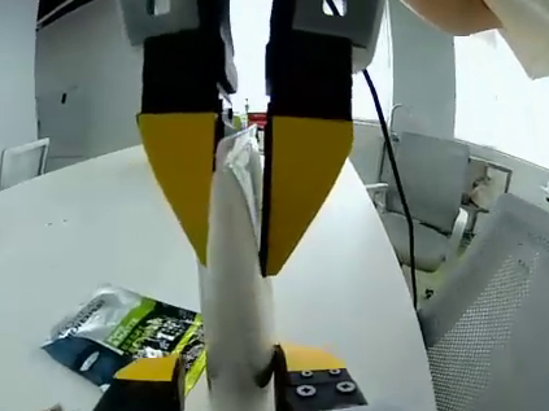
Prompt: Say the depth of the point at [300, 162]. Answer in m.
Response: Looks like 0.068m.

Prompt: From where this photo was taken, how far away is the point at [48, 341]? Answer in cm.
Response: Somewhere near 16.9cm.

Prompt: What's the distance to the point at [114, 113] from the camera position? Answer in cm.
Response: I'd estimate 243.6cm.

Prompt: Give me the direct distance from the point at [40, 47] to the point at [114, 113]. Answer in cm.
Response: The distance is about 182.9cm.

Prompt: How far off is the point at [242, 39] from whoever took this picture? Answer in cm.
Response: Maybe 217.1cm.

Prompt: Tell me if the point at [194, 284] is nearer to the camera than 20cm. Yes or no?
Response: no

